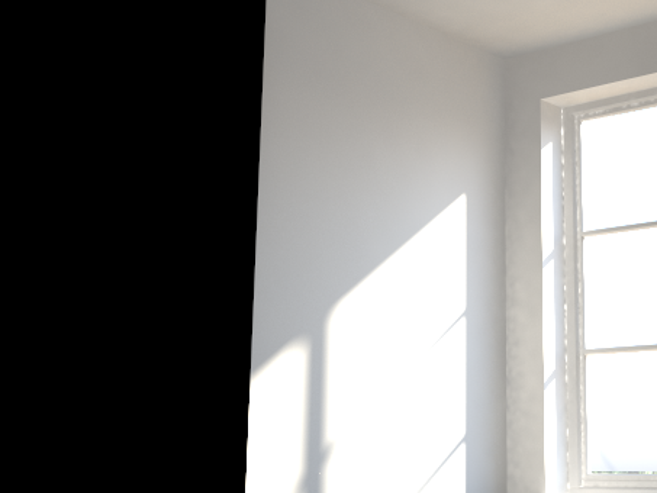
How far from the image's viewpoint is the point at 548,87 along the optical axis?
508 cm

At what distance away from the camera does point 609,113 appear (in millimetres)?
5063

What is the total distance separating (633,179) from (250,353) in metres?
1.92

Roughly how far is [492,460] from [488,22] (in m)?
1.66

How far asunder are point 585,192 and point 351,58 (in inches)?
46.3

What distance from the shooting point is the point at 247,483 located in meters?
3.99

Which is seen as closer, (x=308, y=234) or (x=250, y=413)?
(x=250, y=413)

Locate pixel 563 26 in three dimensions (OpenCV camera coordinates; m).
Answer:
(0.90, -0.84, 4.87)

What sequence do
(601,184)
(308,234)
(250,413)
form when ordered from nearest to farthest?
(250,413) < (308,234) < (601,184)

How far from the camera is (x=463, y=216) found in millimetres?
4932

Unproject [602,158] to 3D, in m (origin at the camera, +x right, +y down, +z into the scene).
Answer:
(1.09, -0.35, 5.08)

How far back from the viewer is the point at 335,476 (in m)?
4.27

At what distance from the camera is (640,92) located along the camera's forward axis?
4.96 metres

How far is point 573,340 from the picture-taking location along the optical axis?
5.00m

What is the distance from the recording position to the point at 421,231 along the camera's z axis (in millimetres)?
4741

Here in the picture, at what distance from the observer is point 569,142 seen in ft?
16.9

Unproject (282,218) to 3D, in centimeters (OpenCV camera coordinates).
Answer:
(-15, -9, 423)

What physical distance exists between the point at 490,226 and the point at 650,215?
0.61 metres

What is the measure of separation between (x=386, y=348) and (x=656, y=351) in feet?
3.43

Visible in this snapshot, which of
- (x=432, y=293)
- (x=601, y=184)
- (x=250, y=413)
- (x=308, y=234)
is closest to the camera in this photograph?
(x=250, y=413)

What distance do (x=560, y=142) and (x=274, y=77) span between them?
4.70 feet

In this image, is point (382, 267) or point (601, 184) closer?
point (382, 267)

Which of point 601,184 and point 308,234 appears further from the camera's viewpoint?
point 601,184
